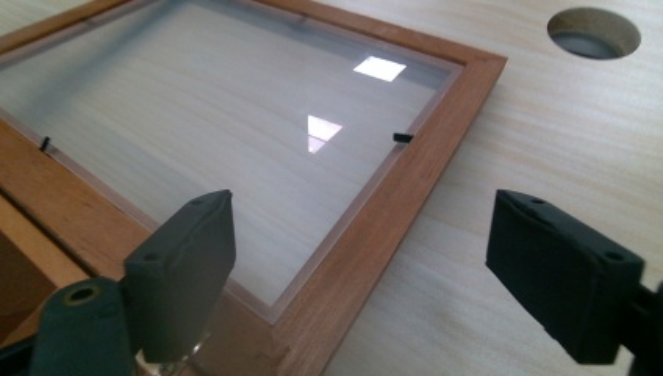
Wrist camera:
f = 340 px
measured depth of the spot at pixel 468,38: 216 mm
camera depth of the spot at pixel 365,325: 138 mm
camera range to the spot at pixel 361,190: 169 mm
dist the spot at pixel 537,141 to the spot at pixel 333,116: 108 mm
shallower of the spot at pixel 566,22 and the spot at pixel 146,41: the spot at pixel 566,22
range to the spot at pixel 333,116: 196 mm
depth to the spot at pixel 537,141: 173 mm
d(the spot at pixel 566,22, the spot at pixel 365,325): 228 mm
